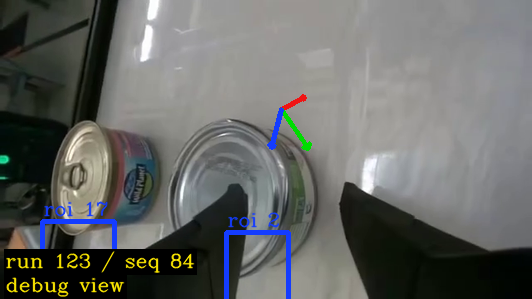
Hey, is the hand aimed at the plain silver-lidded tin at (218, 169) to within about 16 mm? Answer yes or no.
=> No
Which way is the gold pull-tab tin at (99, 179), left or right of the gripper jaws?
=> Left
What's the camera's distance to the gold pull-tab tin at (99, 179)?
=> 189 mm
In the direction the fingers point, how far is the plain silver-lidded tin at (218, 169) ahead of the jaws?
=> 27 mm
